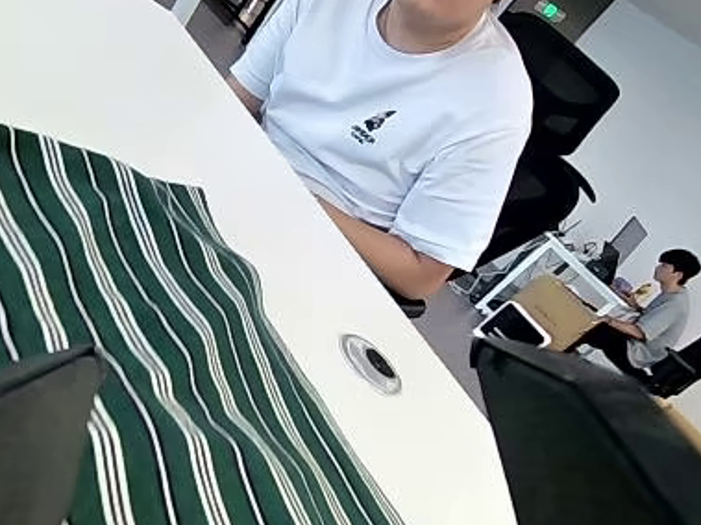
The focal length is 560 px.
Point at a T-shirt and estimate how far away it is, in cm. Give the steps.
Position in the image: (405, 139)
Endpoints: (266, 25), (512, 167)
Apparent size = sqrt((512 - 266)^2 + (167 - 25)^2) = 284 px
Actual size: about 45.5 cm
Depth = focal length * actual size / apparent size = 560 * 45.5 / 284 = 89.7 cm
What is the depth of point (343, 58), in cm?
85.1
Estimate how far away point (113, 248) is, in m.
0.296
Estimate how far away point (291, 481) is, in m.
0.248
